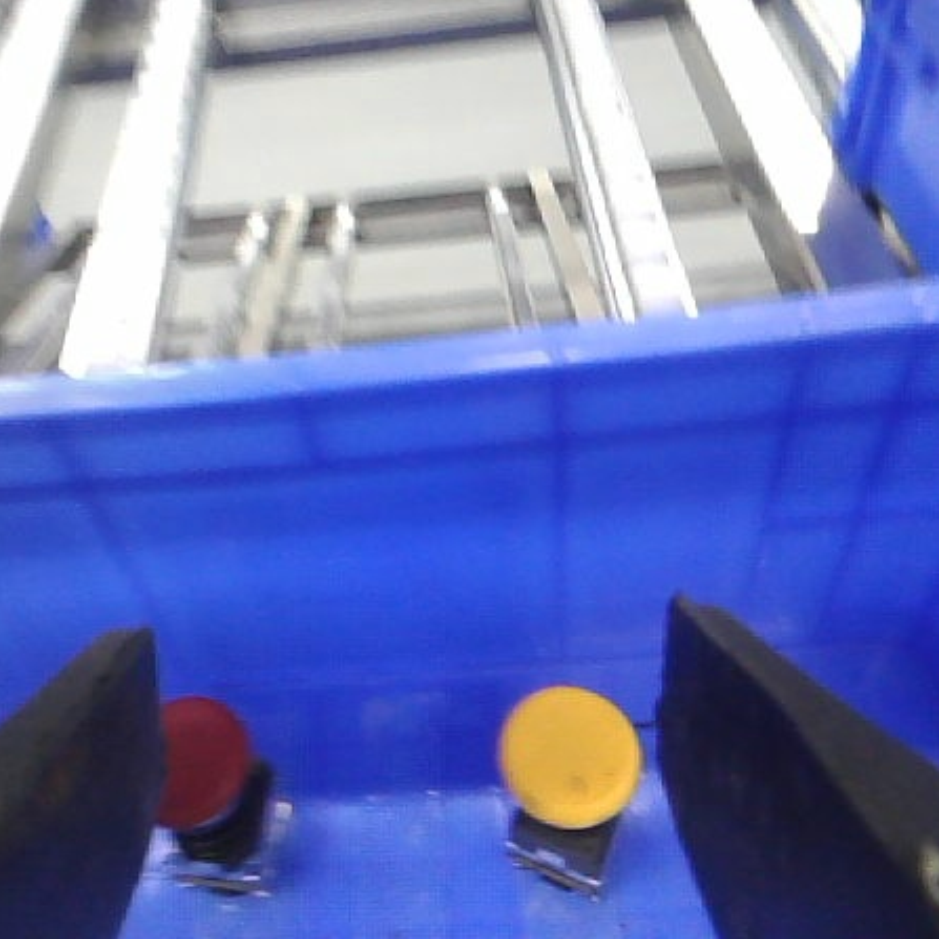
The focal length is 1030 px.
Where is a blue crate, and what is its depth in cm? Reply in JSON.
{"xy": [368, 545], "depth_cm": 32.9}
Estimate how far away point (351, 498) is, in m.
0.31
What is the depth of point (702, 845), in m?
0.11
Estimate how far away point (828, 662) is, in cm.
37.9
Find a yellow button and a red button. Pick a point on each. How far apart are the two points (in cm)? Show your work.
Yellow button: pixel (570, 750), depth ≈ 28.8 cm
Red button: pixel (211, 759), depth ≈ 30.1 cm
Gap in the image plane ≈ 10.2 cm
Depth gap = 30.1 − 28.8 = 1.3 cm
Distance = √(gap in the image plane² + depth gap²) = √(10.2² + 1.3²) = 10.3 cm
